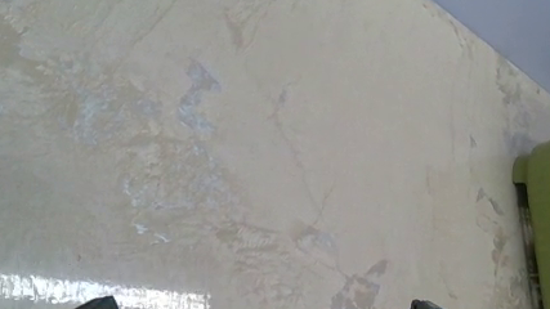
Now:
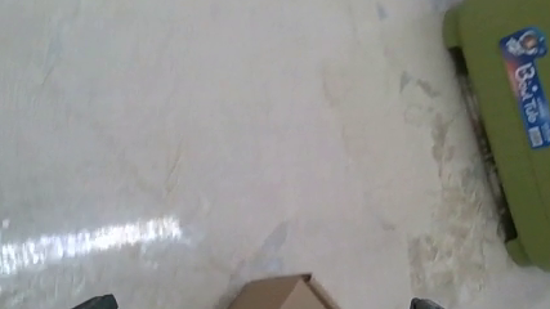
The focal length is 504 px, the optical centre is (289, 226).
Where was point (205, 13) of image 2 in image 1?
[365, 105]
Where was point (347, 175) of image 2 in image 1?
[431, 246]
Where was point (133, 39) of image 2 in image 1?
[323, 107]
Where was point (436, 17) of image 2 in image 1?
[509, 158]
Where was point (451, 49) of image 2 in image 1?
[517, 184]
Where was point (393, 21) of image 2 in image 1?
[479, 151]
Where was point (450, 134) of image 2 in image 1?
[506, 246]
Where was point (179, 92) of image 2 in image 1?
[341, 148]
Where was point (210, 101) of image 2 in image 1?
[357, 161]
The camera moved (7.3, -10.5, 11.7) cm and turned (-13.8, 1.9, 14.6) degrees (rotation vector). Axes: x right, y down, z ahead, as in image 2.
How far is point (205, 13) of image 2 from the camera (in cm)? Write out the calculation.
In image 1: (365, 105)
Lens distortion: small
With the camera's turn undone = (365, 105) rotated by (13.8, -1.9, -14.6) degrees = (302, -47)
Shift in x = 302 - 205 = 97 px
Pixels from centre = 302 - 289 = 13 px
Depth = (focal length · move right - pixels from centre · move ahead) / shift = (504 · 7.3 - 13 · 11.7) / 97 = (3679.2 - 152.1) / 97 = 3527.1 / 97 = 36.4 cm
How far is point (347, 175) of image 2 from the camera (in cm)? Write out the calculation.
In image 1: (431, 246)
Lens distortion: small
With the camera's turn undone = (431, 246) rotated by (13.8, -1.9, -14.6) degrees = (402, 89)
Shift in y = 89 - 175 = -86 px
Pixels from centre = 89 - 226 = -137 px
Depth = (focal length · move down - pixels from centre · move ahead) / shift = (504 · (-10.5) - (-137) · 11.7) / (-86) = (-5292 - (-1602.9)) / (-86) = -3689.1 / (-86) = 42.9 cm
